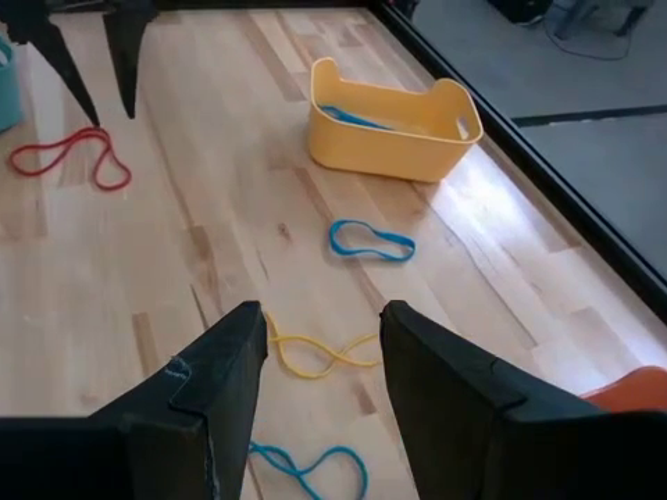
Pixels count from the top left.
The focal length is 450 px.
jaws right of the yellow basket at pixel (414, 152)?
Options: No | Yes

No

Is the gripper's fingertip position past the yellow basket at pixel (414, 152) after moving 8.1 inches forward?
Options: No | Yes

No

